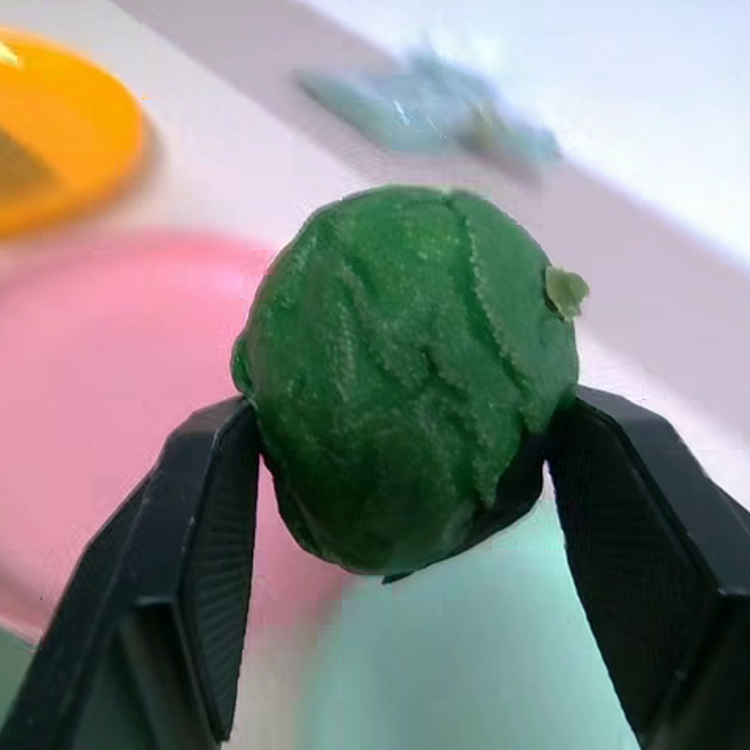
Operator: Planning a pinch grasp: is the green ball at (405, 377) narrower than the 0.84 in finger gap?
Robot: nope
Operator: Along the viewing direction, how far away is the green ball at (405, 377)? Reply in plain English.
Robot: The camera sees the green ball at (405, 377) at a depth of 7.7 cm.
